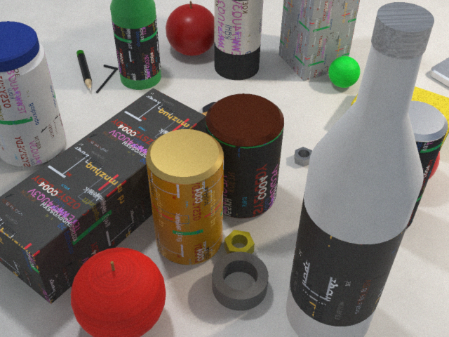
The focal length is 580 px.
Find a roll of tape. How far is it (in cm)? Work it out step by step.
Location: (236, 295)
Edges: (240, 252), (240, 310)
Apparent size = 310 − 252 = 58 px
True size ≈ 5.4 cm
Depth = focal length × true size / apparent size = 580 × 5.4 / 58 = 54.0 cm
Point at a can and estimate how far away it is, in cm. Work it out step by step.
Location: (186, 195)
Edges: (151, 197), (222, 197)
Apparent size = 222 − 151 = 71 px
True size ≈ 6.3 cm
Depth = focal length × true size / apparent size = 580 × 6.3 / 71 = 51.5 cm
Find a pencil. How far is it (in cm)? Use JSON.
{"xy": [84, 68], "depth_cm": 76.2}
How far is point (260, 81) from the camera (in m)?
0.76
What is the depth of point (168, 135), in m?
0.51
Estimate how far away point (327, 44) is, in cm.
73.7
